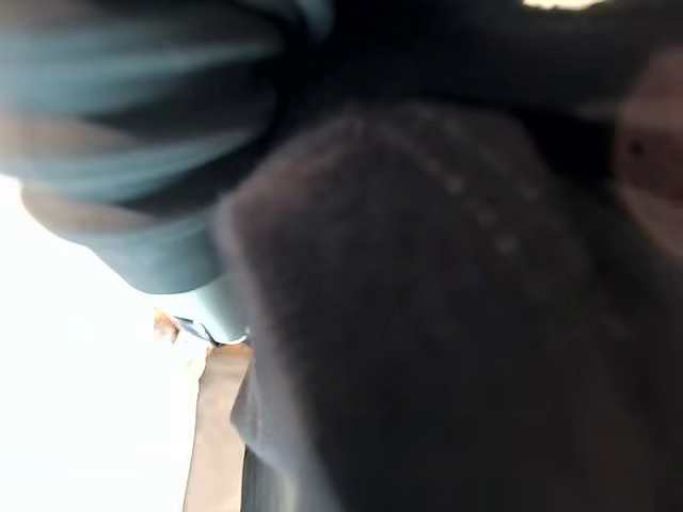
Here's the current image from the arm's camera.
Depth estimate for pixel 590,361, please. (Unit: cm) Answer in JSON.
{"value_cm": 5.2}
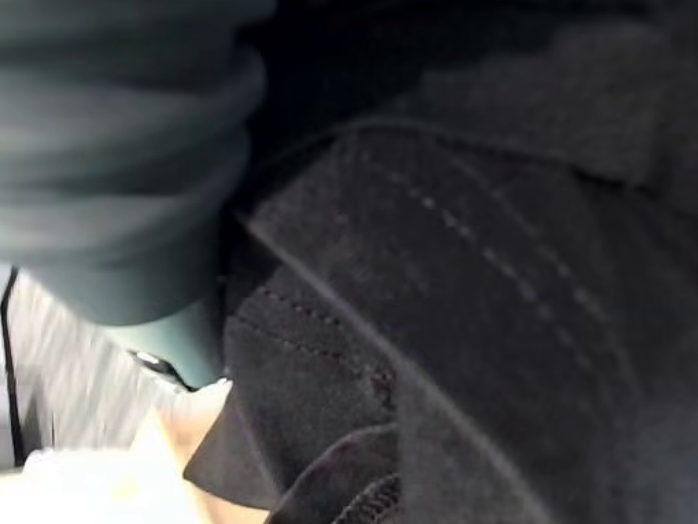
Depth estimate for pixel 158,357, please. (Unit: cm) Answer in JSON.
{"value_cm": 8.1}
